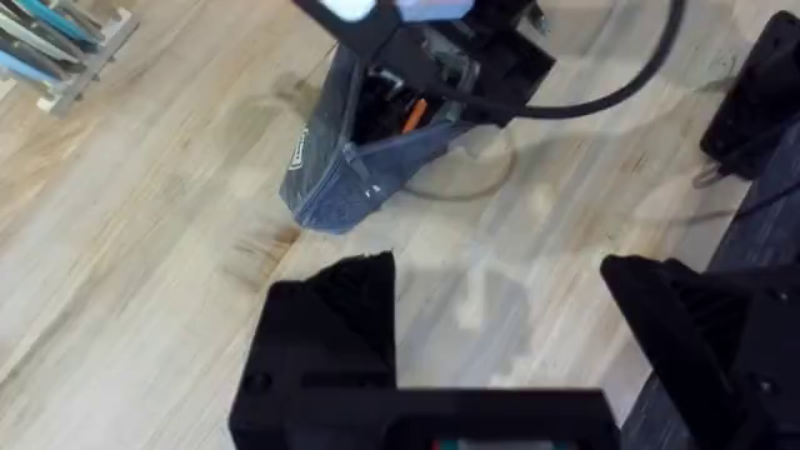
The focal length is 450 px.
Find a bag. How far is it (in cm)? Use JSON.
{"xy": [351, 169], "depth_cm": 36.4}
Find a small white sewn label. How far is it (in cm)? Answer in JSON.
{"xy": [295, 164], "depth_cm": 41.7}
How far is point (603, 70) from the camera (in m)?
0.50
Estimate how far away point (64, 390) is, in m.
0.41
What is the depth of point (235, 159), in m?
0.45
